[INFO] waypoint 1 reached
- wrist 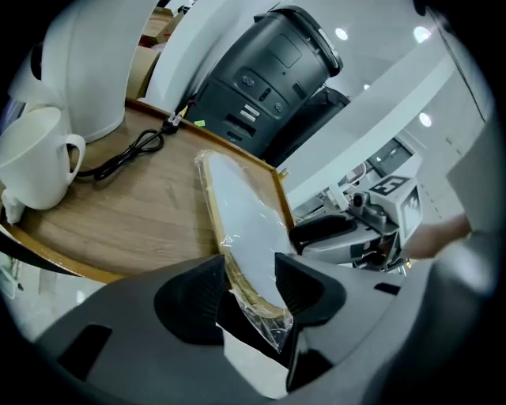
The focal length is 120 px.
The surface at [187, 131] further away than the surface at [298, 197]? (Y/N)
N
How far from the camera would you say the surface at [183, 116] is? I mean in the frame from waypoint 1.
From where the picture was taken, the surface at [183, 116] is about 57.4 centimeters away.
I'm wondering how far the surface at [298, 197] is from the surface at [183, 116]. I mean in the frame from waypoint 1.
distance from the surface at [183, 116] to the surface at [298, 197] is roughly 87.9 centimeters
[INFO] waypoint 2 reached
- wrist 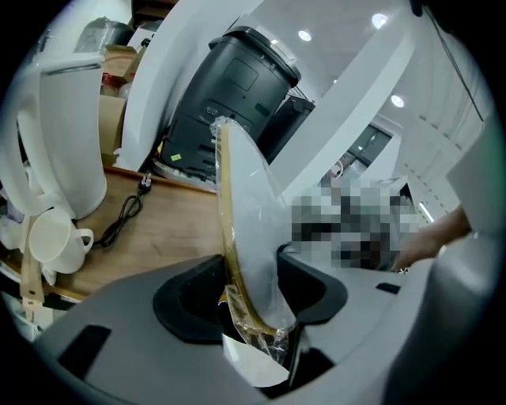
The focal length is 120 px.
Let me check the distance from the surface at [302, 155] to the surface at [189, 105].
Measured point to point, the surface at [302, 155] and the surface at [189, 105] are 67.4 centimeters apart.
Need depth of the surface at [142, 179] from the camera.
Measured from the camera, the surface at [142, 179] is 22.8 centimeters away.
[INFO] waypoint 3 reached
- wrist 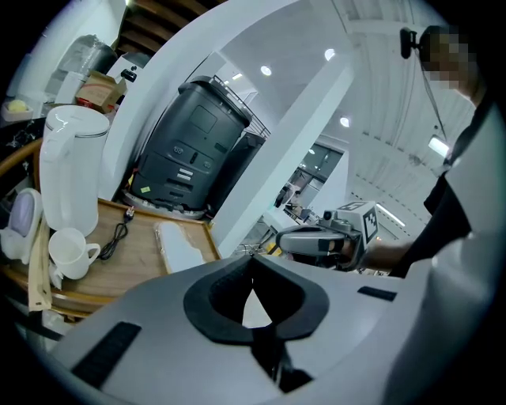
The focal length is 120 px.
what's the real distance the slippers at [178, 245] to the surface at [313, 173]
The surface at [313, 173] lies at a distance from the slippers at [178, 245] of about 724.5 centimeters.
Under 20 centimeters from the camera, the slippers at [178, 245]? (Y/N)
N
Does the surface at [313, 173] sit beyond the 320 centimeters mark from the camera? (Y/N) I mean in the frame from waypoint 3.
Y
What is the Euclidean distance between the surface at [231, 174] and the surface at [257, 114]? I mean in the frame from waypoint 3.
A string stretched from the surface at [231, 174] to the surface at [257, 114] would measure 549.5 centimeters.
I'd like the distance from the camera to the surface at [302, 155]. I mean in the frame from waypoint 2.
The distance between the lens and the surface at [302, 155] is 61.6 centimeters.
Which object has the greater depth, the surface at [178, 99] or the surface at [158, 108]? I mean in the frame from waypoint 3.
Looking at the surface at [178, 99] and the surface at [158, 108], the one further back is the surface at [158, 108].
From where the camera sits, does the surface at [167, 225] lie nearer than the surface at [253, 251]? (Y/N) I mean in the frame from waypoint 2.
N
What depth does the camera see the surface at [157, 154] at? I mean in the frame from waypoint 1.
Measured from the camera, the surface at [157, 154] is 15.8 centimeters away.
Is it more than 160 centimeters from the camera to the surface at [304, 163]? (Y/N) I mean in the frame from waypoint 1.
N
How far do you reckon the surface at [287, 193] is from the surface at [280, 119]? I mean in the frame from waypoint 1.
A straight line from the surface at [287, 193] to the surface at [280, 119] would be 46.7 centimeters long.
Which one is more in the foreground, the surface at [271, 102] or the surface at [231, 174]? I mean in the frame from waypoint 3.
Of the surface at [231, 174] and the surface at [271, 102], the one nearer the lens is the surface at [231, 174].
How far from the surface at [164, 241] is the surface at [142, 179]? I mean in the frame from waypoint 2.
The estimated distance from the surface at [164, 241] to the surface at [142, 179] is 16.2 centimeters.
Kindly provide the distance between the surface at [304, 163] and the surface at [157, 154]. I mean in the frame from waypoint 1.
The straight-line distance between the surface at [304, 163] and the surface at [157, 154] is 69.2 centimeters.
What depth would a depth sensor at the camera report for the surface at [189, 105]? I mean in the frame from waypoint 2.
Seen from the camera, the surface at [189, 105] lies at a depth of 49.3 centimeters.
